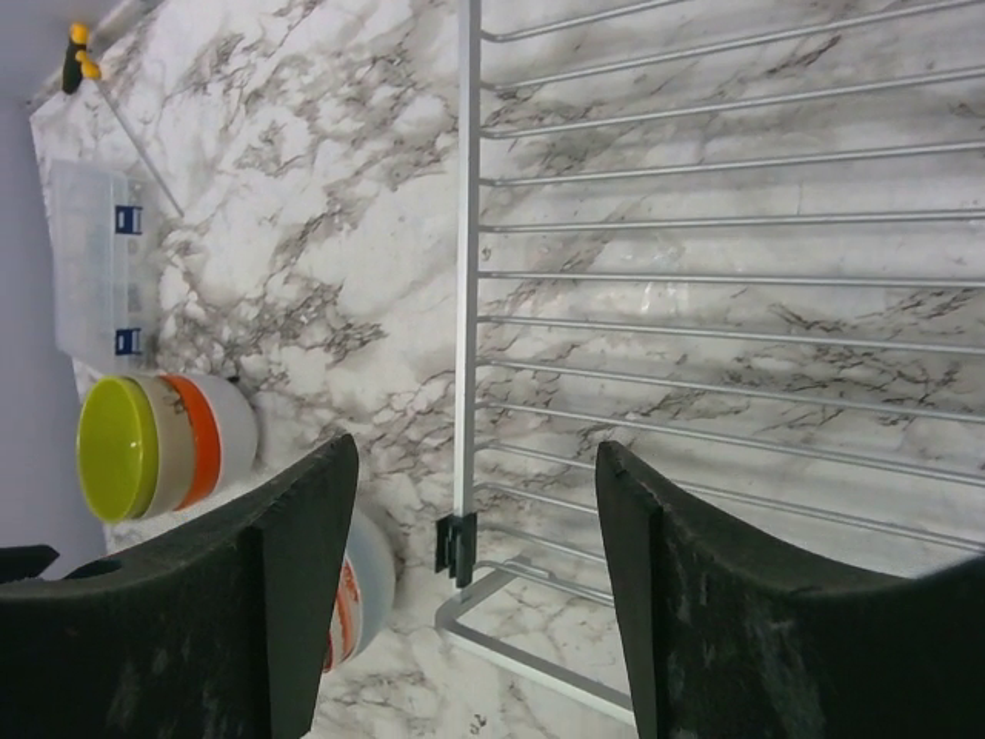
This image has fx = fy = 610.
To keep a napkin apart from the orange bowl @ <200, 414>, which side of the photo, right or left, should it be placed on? right
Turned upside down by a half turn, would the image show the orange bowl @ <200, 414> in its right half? yes
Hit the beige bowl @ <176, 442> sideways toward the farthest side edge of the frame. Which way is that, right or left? right
